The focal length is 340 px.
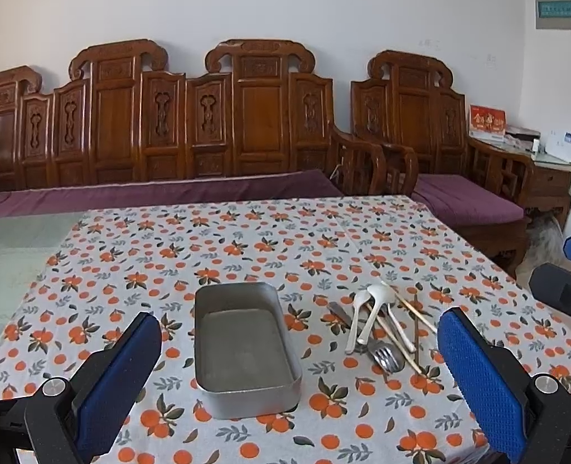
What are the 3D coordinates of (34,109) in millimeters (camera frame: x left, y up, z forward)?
(1289, 605, 1320)

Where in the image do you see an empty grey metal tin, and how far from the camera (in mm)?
(245, 348), 466 mm

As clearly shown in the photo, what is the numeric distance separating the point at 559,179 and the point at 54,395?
2082 millimetres

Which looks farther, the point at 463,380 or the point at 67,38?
the point at 67,38

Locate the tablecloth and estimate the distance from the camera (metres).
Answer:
(245, 251), 0.722 metres

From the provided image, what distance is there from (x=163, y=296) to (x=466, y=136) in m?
1.786

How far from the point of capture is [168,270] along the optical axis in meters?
0.643

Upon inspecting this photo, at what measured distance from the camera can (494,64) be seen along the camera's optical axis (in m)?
1.670

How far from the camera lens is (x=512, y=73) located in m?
1.707

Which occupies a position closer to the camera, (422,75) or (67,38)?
(67,38)

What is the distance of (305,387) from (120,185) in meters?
1.332

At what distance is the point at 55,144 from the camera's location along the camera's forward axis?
138.3 cm

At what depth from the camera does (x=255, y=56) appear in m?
1.465

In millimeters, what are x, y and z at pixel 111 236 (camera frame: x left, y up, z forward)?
(422, -14, 757)

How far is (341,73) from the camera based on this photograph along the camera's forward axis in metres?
1.596

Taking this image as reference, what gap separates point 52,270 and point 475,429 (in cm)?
79.4

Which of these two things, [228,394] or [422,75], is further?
[422,75]

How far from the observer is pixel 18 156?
1.348 metres

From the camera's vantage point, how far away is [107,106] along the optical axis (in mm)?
1398
